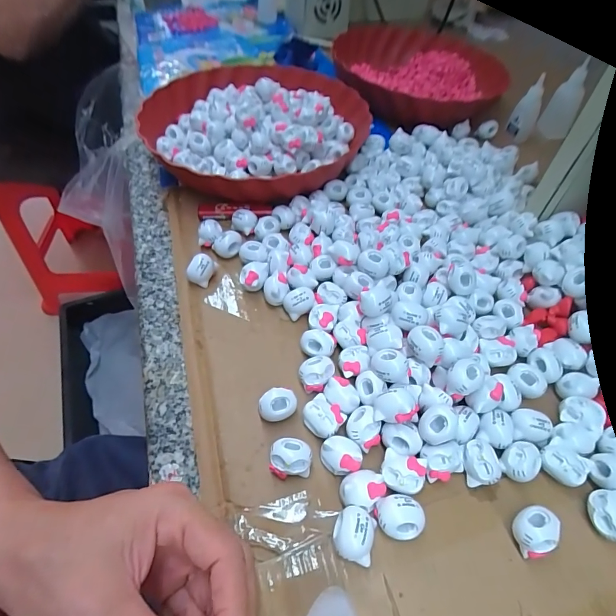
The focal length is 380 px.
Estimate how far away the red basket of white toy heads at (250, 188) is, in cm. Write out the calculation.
Opposite edges: (137, 130), (370, 130)
Physical span ≈ 25.7 cm
Span in pixels = 370 - 137 = 233 px
Depth = focal length × physical span / span in pixels = 380 × 25.7 / 233 = 41.9 cm
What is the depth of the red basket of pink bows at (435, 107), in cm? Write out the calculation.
Opposite edges: (331, 48), (507, 90)
Physical span ≈ 26.1 cm
Span in pixels = √((507 - 331)² + (90 - 48)²) = 181 px
Depth = focal length × physical span / span in pixels = 380 × 26.1 / 181 = 54.8 cm
